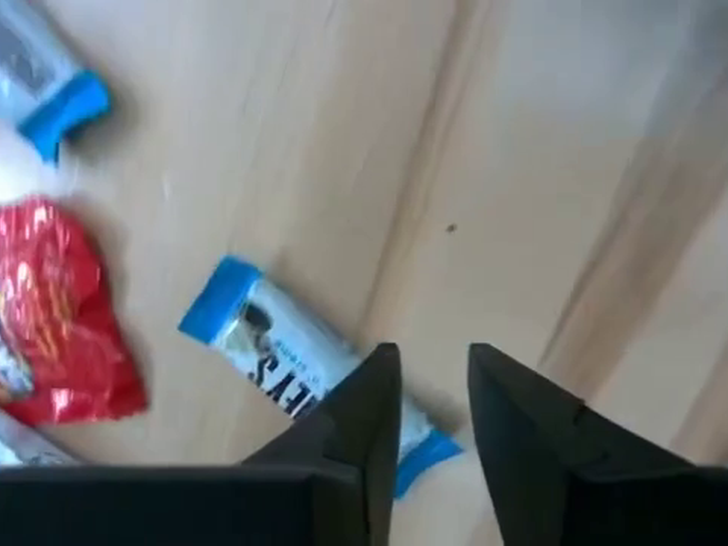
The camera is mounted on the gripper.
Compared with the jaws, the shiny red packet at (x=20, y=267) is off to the left.
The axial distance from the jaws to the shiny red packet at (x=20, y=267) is 5.7cm.
